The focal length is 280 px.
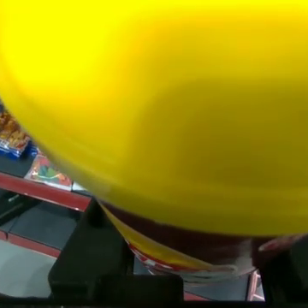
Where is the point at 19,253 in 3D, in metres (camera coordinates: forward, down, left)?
(1.078, 0.377, 0.506)

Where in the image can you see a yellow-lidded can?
(193, 102)

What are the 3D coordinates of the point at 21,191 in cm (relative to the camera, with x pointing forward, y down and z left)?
(74.3, 9.7, 34.2)

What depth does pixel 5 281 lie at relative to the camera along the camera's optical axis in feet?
3.407

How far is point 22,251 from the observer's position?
108.1cm

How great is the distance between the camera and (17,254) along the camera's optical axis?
1077 mm

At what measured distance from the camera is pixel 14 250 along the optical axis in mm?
1086

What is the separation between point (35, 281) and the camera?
3.381ft

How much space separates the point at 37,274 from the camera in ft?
3.418

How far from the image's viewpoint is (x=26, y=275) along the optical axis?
1.043 metres

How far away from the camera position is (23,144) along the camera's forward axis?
0.758 meters

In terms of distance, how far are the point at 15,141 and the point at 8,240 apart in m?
0.531
